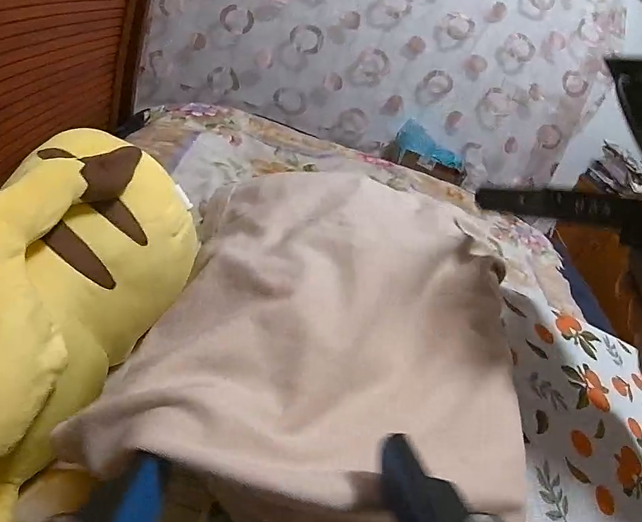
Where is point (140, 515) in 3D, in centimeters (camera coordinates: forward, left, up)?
(7.5, 4.0, -5.6)

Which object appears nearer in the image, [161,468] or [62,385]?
[161,468]

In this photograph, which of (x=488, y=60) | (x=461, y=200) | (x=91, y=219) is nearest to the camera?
(x=91, y=219)

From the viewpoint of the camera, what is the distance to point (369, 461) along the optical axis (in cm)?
12.4

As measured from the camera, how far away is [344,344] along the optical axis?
162mm

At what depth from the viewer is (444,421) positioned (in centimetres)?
15.4

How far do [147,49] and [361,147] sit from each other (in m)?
1.130

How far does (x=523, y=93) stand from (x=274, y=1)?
1196 mm

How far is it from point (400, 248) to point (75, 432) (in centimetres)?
17.7

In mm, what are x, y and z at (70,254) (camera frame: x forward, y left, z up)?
(311, 210, 13)

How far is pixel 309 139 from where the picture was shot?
126.7 centimetres

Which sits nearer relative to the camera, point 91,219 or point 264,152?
point 91,219

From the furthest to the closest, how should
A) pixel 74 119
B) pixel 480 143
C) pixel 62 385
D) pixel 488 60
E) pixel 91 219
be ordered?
pixel 480 143 > pixel 488 60 > pixel 74 119 > pixel 91 219 > pixel 62 385

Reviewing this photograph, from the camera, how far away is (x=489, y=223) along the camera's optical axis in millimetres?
1223

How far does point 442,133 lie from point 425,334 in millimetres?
1906

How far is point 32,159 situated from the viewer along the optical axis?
12.76 inches

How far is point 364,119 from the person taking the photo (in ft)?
6.180

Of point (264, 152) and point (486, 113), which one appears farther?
point (486, 113)

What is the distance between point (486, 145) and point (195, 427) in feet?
6.830

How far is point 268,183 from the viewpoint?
0.258 meters

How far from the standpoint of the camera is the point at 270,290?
171 mm

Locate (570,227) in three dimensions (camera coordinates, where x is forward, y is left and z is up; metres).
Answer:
(1.973, -1.339, 0.237)

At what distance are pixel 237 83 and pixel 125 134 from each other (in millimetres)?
1023
